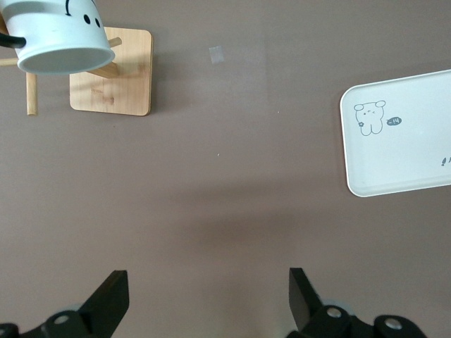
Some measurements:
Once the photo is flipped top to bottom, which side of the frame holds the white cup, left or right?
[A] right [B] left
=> B
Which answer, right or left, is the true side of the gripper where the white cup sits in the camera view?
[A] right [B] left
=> B
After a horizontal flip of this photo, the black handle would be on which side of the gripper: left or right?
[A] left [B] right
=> B
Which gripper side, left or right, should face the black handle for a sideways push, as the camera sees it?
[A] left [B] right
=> A
